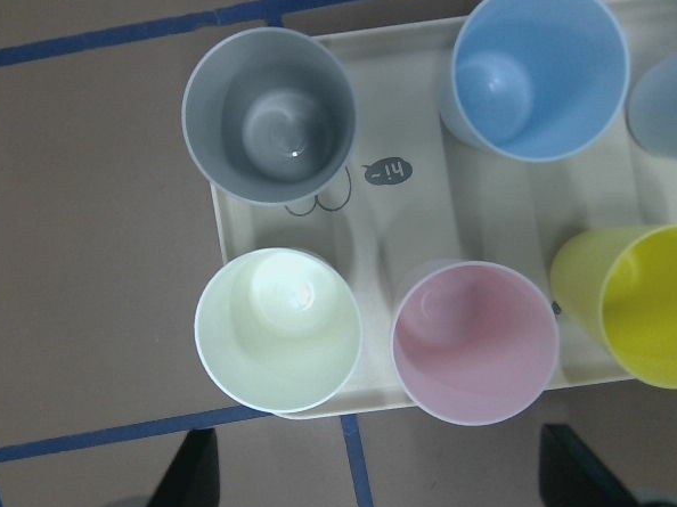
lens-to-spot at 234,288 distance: 286mm
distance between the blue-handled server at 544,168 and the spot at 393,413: can't see any blue-handled server
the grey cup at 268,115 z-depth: 301mm
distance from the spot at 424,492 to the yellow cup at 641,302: 173mm
